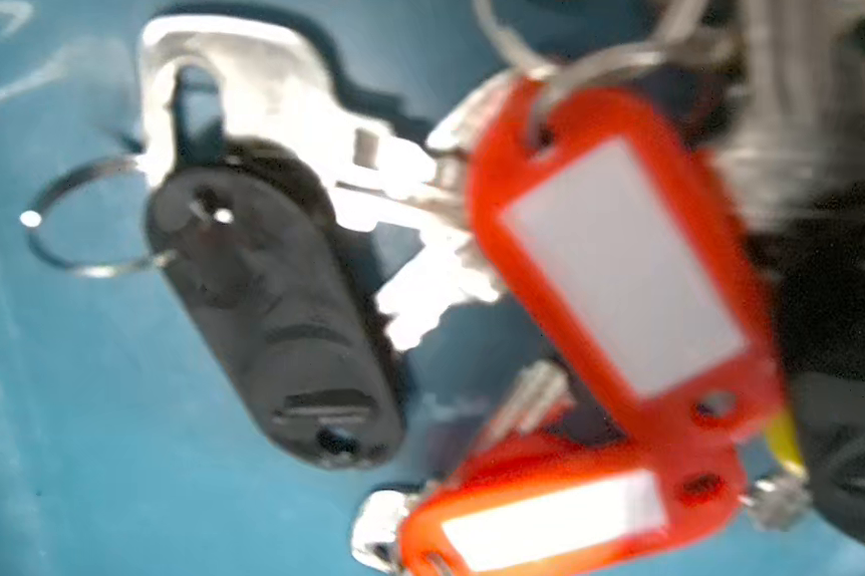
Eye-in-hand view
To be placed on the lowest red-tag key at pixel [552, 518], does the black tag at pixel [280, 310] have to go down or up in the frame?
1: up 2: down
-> 2
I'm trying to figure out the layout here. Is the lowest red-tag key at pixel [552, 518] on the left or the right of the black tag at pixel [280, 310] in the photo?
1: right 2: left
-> 1
